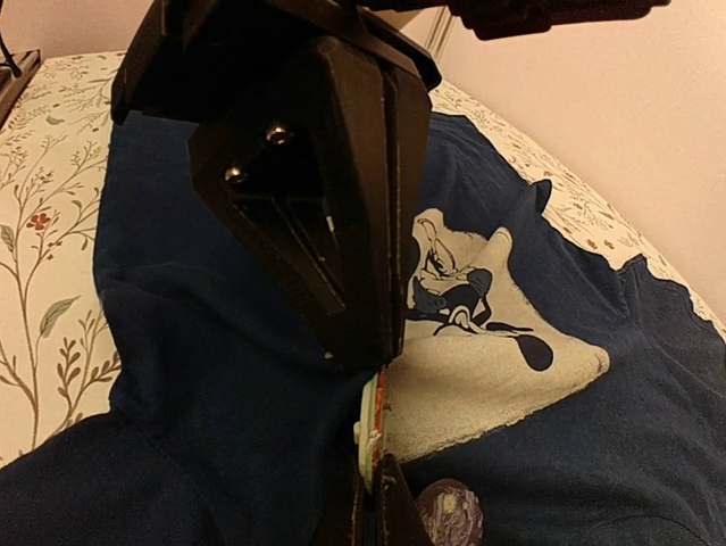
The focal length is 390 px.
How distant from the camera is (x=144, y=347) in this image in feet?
0.462

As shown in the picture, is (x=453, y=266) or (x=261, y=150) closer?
(x=261, y=150)

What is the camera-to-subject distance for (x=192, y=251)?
7.51 inches

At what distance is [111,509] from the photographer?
9.4 centimetres

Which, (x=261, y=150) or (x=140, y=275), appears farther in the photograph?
(x=140, y=275)

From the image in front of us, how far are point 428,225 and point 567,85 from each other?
0.456 metres

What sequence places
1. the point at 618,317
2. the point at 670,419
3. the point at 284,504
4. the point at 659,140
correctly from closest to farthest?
the point at 284,504, the point at 670,419, the point at 618,317, the point at 659,140

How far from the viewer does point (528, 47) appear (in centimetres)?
54.7

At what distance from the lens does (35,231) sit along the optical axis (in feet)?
0.545

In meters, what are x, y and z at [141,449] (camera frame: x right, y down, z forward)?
(-0.079, 0.063, 0.113)

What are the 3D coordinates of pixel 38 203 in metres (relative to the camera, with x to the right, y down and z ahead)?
(-0.203, -0.043, 0.180)

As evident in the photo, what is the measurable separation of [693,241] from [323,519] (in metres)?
0.572

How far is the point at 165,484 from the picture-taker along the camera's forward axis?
108 mm

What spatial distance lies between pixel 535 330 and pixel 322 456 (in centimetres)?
15.1

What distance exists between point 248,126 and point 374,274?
5.0 centimetres

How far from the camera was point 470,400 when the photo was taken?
0.523 ft

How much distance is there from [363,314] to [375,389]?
22mm

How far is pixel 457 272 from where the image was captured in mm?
239

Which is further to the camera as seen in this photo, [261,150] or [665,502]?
[665,502]

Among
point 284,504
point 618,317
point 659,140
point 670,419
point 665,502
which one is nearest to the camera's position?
point 284,504

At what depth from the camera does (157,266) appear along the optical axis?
0.568 ft

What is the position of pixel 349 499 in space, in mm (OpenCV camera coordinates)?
(-3, 47, 71)

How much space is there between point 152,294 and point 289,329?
2.63 inches
